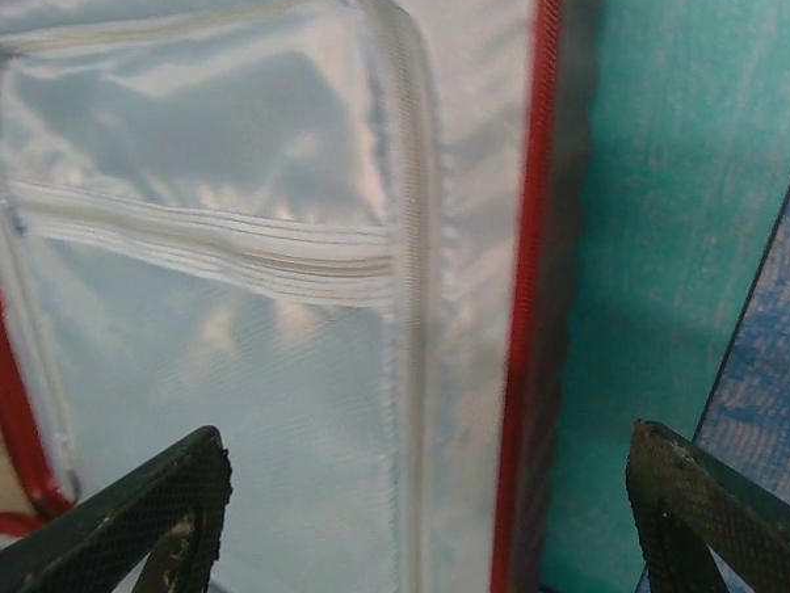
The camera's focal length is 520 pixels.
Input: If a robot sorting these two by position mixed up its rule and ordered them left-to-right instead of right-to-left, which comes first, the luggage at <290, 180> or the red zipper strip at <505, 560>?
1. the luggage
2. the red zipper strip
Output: 1.
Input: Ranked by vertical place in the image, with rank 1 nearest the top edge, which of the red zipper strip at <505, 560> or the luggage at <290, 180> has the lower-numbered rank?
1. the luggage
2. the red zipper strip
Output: 1.
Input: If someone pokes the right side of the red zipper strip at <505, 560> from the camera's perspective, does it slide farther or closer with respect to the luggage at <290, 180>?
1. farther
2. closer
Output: 2.
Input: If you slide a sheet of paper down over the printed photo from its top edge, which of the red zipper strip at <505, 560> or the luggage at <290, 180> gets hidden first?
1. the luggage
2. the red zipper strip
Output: 1.
